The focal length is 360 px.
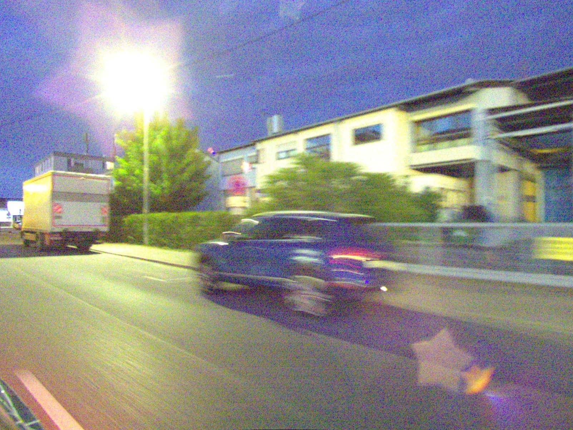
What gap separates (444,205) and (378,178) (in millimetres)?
12114

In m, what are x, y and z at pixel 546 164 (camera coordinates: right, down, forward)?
(19.46, -3.65, 26.71)

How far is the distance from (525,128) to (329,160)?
56.4ft

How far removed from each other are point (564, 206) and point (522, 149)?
7009 mm

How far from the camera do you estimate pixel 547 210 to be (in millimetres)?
27707

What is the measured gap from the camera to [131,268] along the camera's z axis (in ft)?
38.0

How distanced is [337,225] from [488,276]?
479cm

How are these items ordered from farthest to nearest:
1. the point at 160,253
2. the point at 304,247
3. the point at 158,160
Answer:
the point at 158,160 > the point at 160,253 > the point at 304,247

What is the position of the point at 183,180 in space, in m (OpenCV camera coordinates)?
(-6.58, -2.18, 22.88)

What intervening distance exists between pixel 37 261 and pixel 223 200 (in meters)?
26.4

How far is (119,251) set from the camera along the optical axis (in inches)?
702

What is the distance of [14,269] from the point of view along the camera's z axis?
10.6m

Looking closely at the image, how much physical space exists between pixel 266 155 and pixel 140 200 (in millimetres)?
11771

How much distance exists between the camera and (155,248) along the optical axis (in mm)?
19237

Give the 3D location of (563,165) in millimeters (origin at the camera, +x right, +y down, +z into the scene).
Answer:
(20578, -3595, 26514)

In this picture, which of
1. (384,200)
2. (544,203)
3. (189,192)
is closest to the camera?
(384,200)

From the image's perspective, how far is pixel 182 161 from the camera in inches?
952

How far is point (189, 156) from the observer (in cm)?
2430

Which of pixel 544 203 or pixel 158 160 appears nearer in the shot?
pixel 158 160

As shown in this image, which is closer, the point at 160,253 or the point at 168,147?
the point at 160,253

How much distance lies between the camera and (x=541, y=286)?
7.90 meters

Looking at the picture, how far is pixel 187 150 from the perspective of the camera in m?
24.5

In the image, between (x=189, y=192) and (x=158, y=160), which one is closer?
(x=158, y=160)
